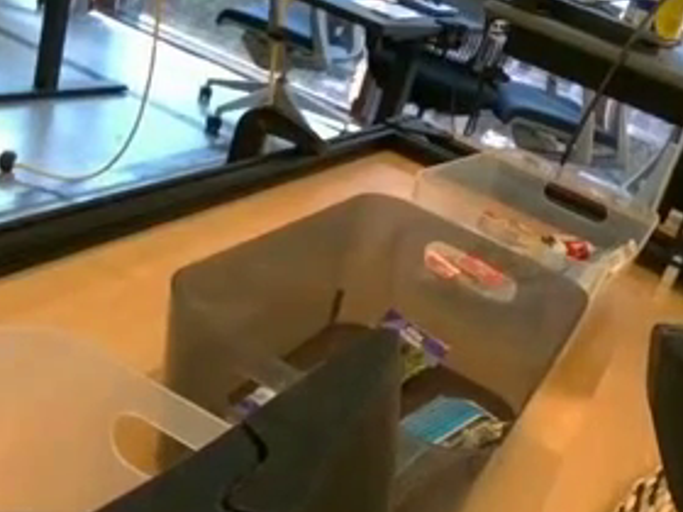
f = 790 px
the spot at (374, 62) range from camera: 256 cm
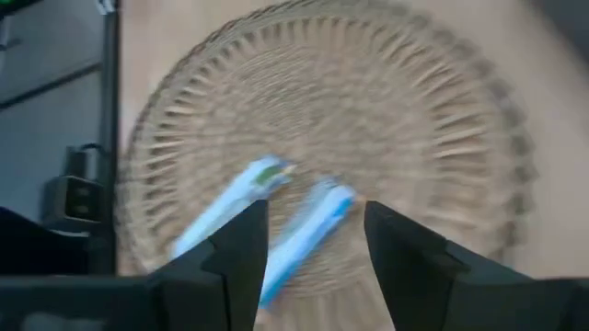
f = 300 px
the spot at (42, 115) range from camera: 40 cm
